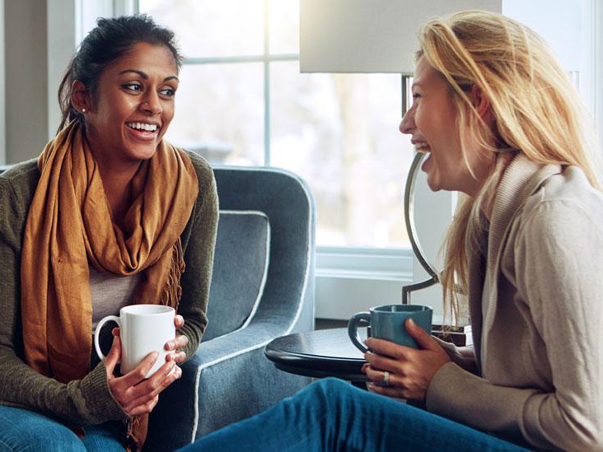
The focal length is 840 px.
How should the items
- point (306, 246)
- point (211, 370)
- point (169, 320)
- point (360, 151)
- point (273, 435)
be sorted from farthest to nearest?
point (360, 151)
point (306, 246)
point (211, 370)
point (169, 320)
point (273, 435)

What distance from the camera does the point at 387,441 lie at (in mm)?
1195

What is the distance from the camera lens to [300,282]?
2.12 metres

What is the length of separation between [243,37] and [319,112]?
0.35 m

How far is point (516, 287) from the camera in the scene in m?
1.22

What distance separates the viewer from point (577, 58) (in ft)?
6.03

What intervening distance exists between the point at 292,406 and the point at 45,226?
0.68 m

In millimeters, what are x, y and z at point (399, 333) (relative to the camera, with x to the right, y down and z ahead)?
(158, 173, 1344)

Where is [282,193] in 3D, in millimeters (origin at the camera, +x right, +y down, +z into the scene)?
(-51, -86, 2179)

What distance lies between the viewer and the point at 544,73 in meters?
1.26

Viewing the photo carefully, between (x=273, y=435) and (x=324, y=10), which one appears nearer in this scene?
(x=273, y=435)

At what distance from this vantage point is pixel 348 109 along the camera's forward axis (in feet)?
8.49

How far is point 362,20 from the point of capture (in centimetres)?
176

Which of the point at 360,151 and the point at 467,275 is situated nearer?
the point at 467,275

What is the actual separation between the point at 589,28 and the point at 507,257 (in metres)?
1.21

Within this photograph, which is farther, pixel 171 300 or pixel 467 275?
pixel 171 300

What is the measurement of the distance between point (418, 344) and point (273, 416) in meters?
0.29

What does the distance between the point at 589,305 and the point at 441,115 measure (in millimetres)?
402

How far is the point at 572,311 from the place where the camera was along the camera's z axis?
1073 millimetres

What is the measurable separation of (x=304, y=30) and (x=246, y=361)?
726mm

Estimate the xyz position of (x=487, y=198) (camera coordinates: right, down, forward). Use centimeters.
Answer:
(29, -4, 130)

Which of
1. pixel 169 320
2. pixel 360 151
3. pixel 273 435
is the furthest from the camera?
pixel 360 151

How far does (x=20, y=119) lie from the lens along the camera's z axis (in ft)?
8.98
